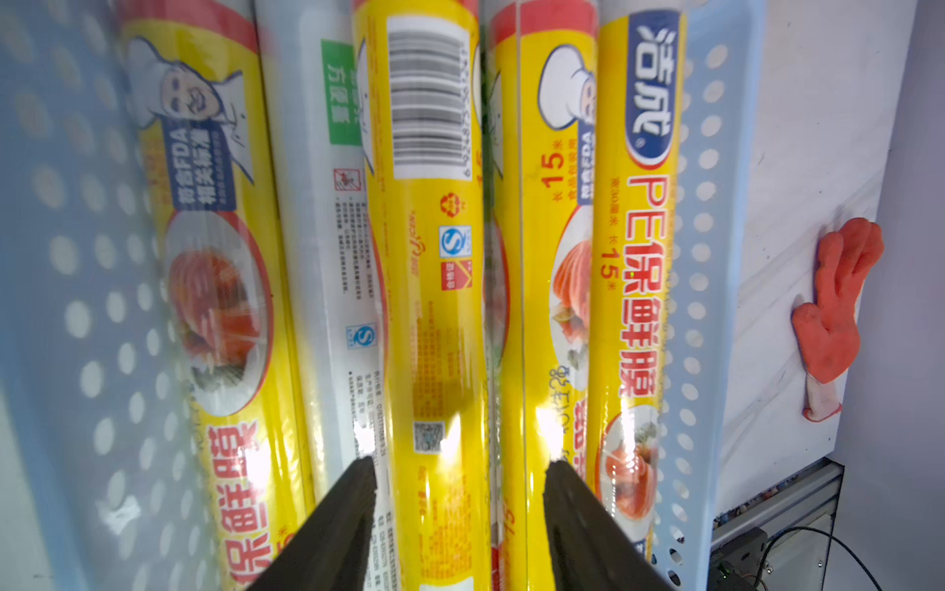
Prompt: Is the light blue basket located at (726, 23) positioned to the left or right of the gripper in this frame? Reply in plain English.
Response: From the hand's current position, the light blue basket located at (726, 23) is to the right.

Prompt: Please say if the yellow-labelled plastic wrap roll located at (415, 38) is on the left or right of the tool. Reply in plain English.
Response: To reach the yellow-labelled plastic wrap roll located at (415, 38), the hand has to go left.

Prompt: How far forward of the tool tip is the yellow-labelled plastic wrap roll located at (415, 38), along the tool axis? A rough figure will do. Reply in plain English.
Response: The remaining forward travel before the fingers are even with the yellow-labelled plastic wrap roll located at (415, 38) is 5 cm.

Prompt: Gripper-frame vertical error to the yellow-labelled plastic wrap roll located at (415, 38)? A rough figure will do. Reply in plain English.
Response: In the gripper frame, the vertical correction needed to align with the yellow-labelled plastic wrap roll located at (415, 38) is 11 cm up.

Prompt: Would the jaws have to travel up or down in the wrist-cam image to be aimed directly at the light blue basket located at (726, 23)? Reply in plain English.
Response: Aiming the end effector at the light blue basket located at (726, 23) requires, in the camera image, a move up.

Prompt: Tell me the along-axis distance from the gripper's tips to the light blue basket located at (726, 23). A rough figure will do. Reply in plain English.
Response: The approach depth from the fingertips to the light blue basket located at (726, 23) is about 13 cm.

